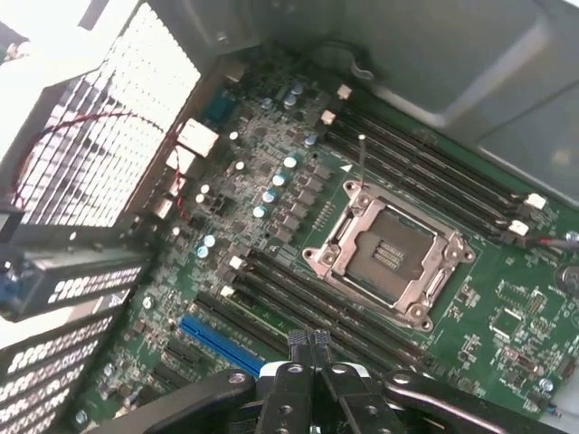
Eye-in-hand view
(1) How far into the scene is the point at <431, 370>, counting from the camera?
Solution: approx. 23.4 centimeters
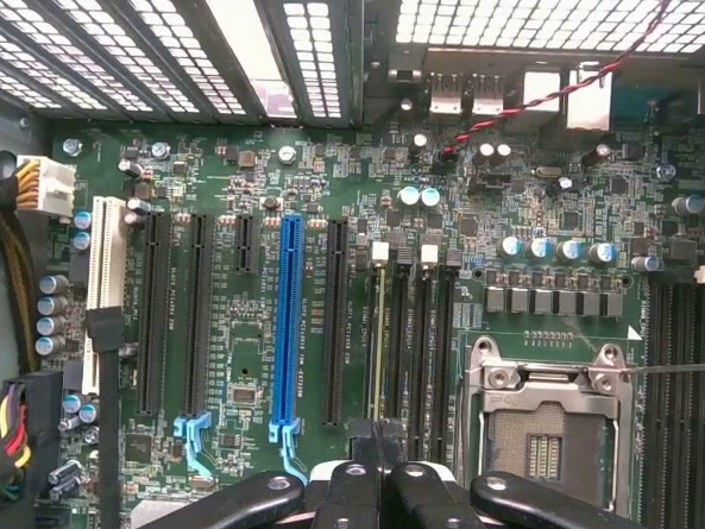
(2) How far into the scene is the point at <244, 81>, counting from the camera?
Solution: approx. 16.9 centimeters
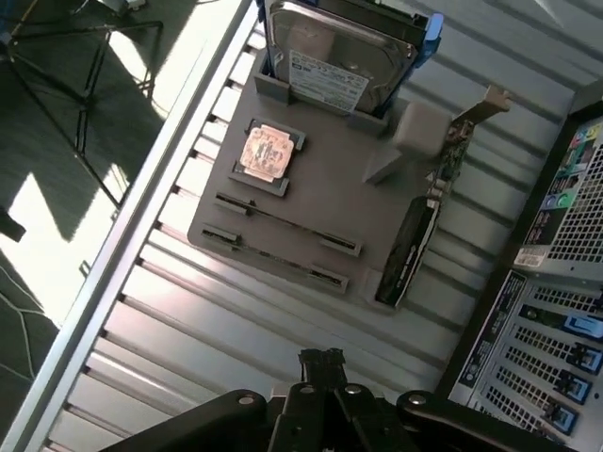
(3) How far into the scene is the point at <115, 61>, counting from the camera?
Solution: approx. 120.2 centimeters
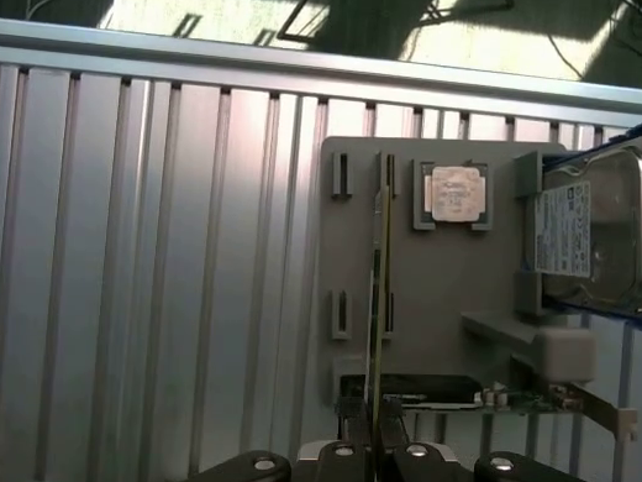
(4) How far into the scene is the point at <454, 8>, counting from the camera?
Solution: approx. 126.1 centimeters
